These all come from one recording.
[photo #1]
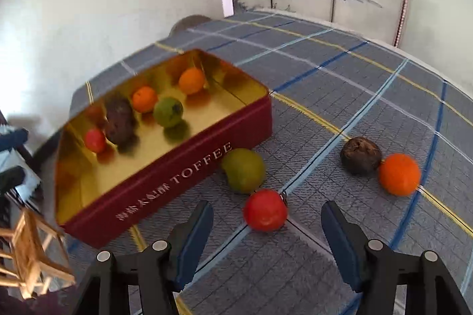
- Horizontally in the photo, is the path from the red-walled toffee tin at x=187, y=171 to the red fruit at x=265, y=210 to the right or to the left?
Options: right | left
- right
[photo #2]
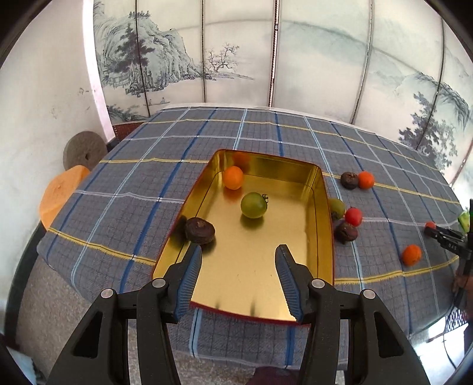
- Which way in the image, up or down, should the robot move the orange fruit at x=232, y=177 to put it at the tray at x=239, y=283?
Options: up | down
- down
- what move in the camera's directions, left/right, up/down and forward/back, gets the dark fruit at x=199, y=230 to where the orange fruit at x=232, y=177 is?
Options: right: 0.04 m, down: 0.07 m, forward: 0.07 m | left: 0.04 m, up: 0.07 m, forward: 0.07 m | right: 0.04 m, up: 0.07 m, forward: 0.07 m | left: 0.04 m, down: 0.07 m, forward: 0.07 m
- right: 0.04 m, up: 0.07 m, forward: 0.07 m
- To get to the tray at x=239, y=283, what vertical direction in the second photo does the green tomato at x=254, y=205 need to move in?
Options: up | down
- down
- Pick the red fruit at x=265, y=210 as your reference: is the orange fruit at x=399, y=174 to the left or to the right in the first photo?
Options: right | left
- right
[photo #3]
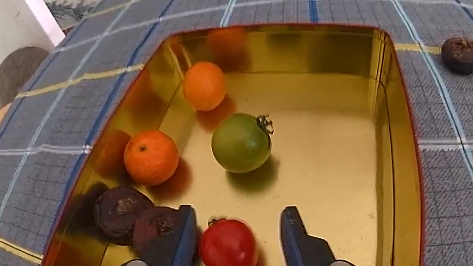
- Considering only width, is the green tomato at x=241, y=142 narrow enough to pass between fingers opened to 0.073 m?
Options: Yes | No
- Yes
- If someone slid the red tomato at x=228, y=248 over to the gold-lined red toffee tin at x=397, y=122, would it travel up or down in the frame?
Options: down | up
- up
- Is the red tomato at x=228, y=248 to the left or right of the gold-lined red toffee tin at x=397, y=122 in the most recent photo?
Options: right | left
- left
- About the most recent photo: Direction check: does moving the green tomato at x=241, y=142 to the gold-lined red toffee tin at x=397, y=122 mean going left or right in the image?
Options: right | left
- right
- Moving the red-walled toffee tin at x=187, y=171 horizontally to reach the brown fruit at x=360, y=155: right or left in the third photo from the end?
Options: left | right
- right
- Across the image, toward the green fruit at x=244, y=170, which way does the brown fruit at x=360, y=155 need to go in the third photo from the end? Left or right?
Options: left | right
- left
